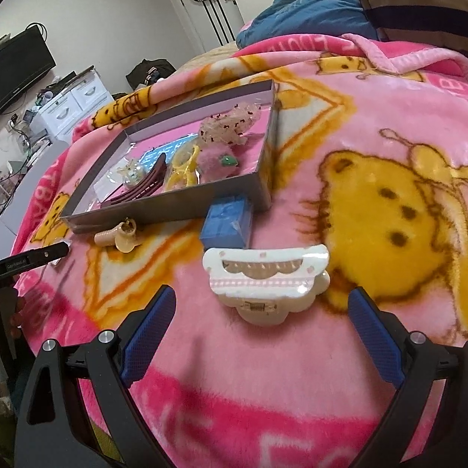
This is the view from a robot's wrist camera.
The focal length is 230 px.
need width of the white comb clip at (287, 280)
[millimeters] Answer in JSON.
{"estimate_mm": 44}

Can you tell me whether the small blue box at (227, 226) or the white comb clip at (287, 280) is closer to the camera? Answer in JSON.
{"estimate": "white comb clip"}

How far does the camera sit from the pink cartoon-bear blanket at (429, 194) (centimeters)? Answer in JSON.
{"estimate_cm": 14.3}

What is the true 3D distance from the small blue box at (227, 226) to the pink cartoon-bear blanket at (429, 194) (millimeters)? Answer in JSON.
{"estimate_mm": 156}

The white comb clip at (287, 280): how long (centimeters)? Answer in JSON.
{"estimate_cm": 6.8}

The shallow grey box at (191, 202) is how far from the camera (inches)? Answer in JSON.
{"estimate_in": 7.2}

